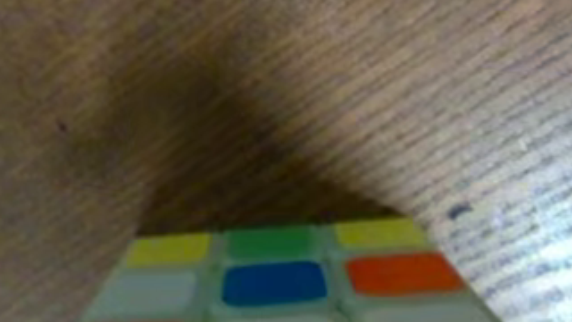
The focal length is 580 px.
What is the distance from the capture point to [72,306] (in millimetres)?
117

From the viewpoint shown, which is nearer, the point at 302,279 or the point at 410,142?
the point at 302,279

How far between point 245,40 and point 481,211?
56 millimetres

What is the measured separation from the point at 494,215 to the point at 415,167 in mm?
18

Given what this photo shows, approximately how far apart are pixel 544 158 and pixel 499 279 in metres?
0.03

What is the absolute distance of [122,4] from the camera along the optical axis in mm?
105

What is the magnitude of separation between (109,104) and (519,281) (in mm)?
88

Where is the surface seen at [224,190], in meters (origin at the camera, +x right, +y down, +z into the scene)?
(-0.012, 0.006, 0.113)

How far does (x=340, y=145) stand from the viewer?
0.11 meters

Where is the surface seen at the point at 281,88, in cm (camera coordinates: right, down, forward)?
(-0.1, -1.4, 11.0)

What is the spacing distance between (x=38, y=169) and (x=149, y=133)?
0.02 meters

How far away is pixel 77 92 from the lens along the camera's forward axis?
10.8cm

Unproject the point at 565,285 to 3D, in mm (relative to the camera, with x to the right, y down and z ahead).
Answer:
(55, 25, 120)

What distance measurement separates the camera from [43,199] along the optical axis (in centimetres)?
11.3

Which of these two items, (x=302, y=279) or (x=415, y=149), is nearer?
(x=302, y=279)

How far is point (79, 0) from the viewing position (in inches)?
4.14

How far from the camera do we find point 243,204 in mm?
114

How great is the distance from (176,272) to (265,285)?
1.7 centimetres

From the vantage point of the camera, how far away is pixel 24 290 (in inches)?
4.58

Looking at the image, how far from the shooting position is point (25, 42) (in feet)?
0.35
